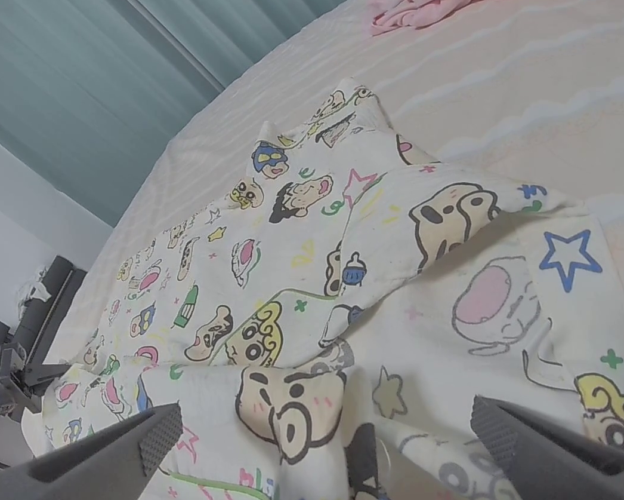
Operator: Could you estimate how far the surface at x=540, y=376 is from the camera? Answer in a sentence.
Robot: That's 0.086 m.
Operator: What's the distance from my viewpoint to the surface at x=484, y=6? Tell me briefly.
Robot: About 0.266 m from the camera.
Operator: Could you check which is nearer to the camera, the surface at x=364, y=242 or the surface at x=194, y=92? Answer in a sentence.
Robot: That would be the surface at x=364, y=242.
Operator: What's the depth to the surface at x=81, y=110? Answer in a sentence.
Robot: The camera is 1.515 m from the surface at x=81, y=110.
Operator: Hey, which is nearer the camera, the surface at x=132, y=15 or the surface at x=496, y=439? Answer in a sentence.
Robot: The surface at x=496, y=439 is nearer.
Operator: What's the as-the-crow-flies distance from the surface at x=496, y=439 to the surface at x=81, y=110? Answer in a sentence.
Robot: They're about 2.241 m apart.
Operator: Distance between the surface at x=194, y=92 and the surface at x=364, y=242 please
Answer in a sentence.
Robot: My estimate is 1.685 m.
